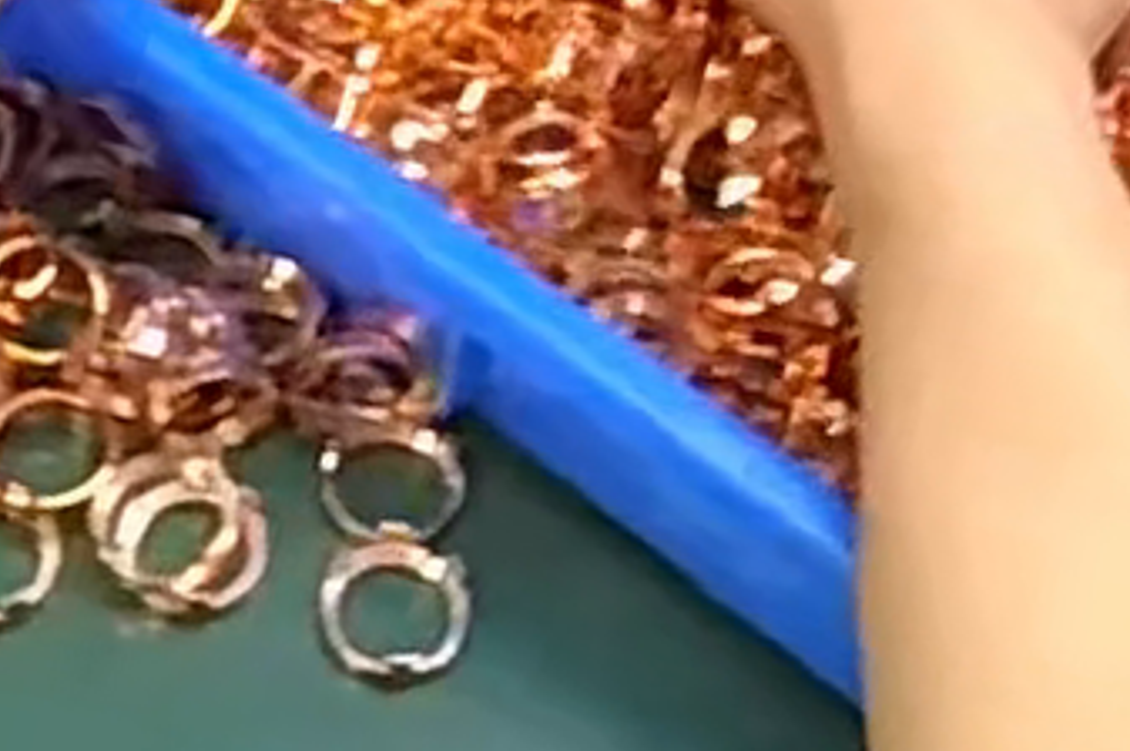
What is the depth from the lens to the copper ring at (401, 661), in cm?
42.6
